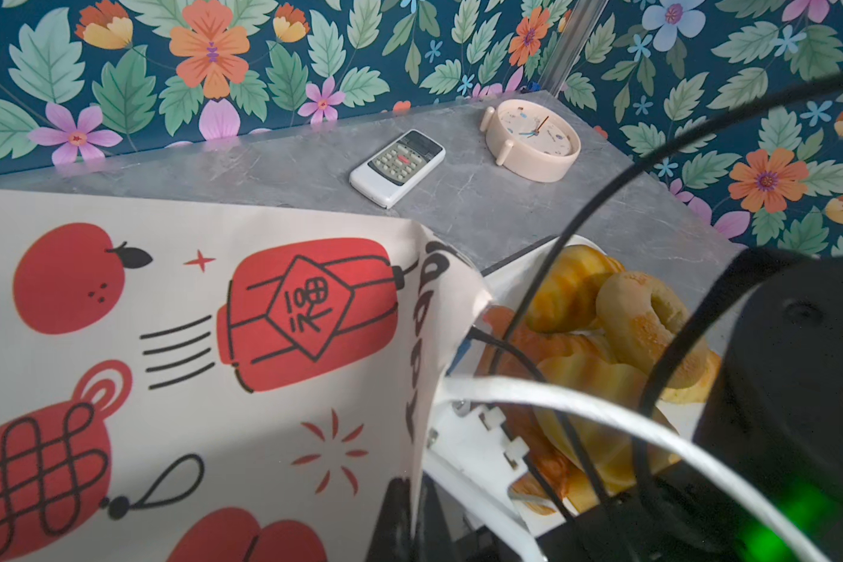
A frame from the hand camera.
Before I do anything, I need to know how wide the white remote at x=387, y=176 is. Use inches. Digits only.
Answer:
2.2
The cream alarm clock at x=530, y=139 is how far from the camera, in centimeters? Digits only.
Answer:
53.2
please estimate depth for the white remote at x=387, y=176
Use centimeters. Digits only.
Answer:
42.5
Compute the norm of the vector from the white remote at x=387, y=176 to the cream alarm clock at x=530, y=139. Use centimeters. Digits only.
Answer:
22.4
